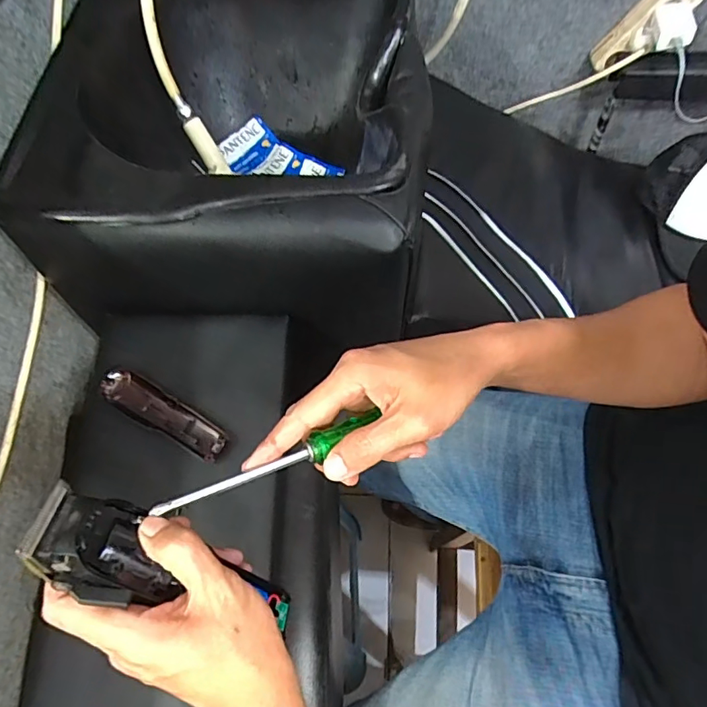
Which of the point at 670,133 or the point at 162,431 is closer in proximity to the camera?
the point at 162,431

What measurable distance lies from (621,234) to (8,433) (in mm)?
886

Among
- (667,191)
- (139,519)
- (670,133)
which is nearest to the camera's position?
(139,519)

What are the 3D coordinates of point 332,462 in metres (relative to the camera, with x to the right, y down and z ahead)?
(-0.013, 0.071, 0.317)

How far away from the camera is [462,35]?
2.953ft

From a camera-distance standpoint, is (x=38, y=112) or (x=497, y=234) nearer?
(x=38, y=112)

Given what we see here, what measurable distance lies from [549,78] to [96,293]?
0.850 meters

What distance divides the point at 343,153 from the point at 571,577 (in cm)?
60.5

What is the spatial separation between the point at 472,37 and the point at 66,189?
2.380 ft

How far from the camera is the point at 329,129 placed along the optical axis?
79.5cm

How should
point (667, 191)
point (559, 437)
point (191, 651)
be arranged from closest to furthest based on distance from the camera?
point (191, 651) < point (559, 437) < point (667, 191)

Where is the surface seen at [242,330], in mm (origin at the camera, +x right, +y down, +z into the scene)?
(-123, -22, 569)

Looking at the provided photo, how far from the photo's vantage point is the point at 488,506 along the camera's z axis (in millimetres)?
548

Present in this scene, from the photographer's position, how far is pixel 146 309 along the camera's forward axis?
571 mm

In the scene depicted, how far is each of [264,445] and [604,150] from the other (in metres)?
1.043

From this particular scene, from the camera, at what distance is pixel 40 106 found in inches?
22.27

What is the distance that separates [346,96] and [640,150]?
646 mm

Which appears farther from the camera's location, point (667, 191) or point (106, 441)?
point (667, 191)

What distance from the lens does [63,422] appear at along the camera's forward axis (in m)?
0.606

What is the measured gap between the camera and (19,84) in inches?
22.05

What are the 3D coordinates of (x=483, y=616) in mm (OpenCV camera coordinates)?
(138, 278, 508)

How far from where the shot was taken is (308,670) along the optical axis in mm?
448

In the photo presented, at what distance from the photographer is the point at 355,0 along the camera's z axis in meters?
0.722
